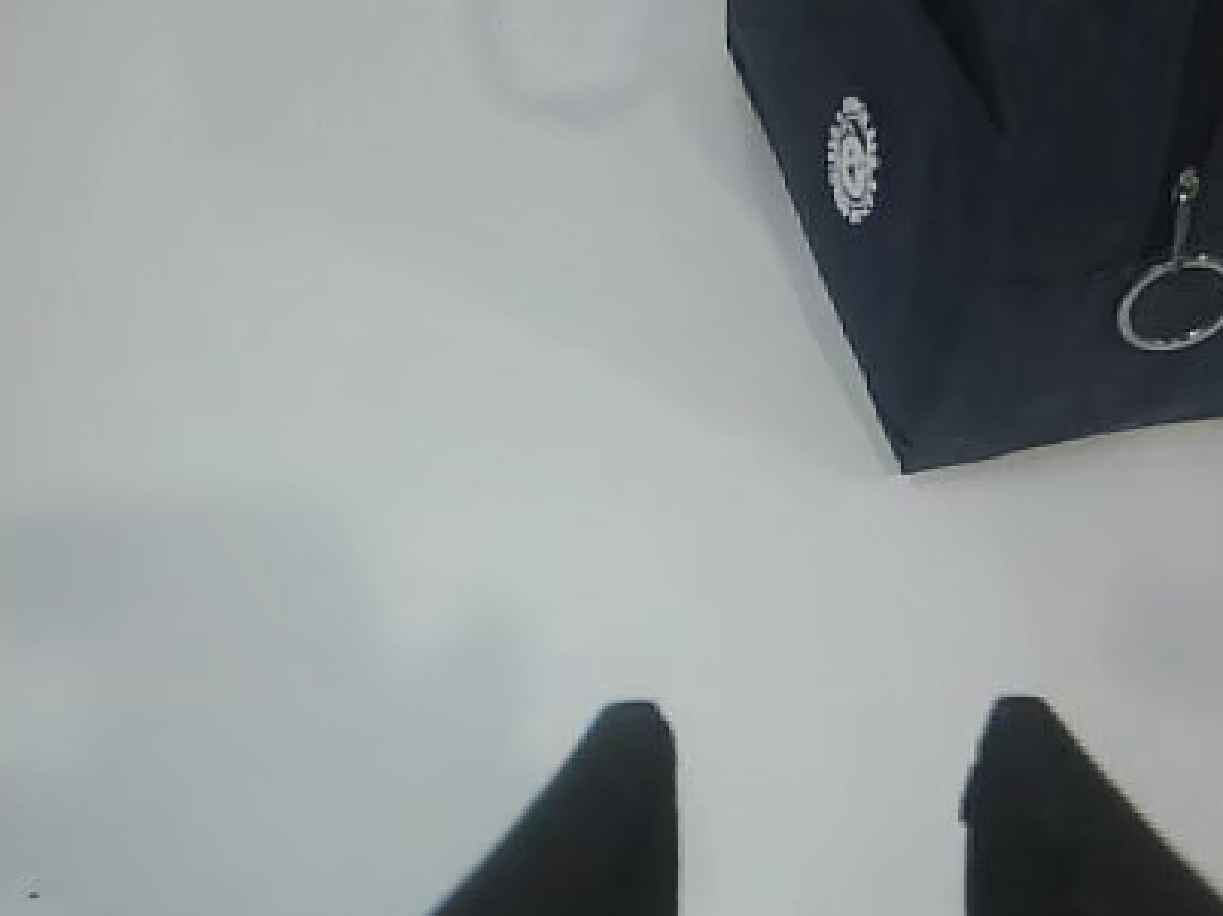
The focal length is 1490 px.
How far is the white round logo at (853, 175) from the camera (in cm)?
42.9
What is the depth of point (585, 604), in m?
0.430
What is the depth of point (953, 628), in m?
0.419
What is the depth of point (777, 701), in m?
0.408
